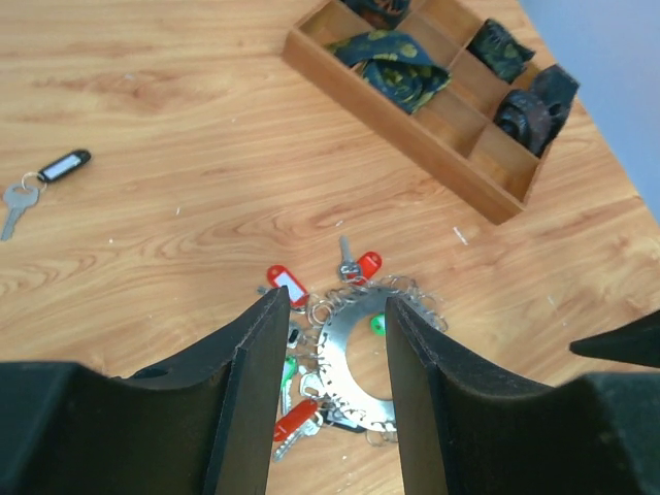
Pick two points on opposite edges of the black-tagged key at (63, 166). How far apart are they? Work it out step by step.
True size ≈ 4.7 cm
Endpoints: (40, 180), (88, 152)
Size in the image = √((88 − 40)² + (180 − 152)²) = 56 px
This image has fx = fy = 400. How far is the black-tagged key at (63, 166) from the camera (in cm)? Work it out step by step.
Depth = focal length × true size / size in the image = 400 × 4.7 / 56 = 33.6 cm
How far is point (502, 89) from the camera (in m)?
0.548
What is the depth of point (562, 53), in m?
0.740
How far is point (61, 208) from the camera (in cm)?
35.6
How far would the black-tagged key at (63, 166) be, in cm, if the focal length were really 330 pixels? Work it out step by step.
Depth = focal length × true size / size in the image = 330 × 4.7 / 56 = 27.7 cm
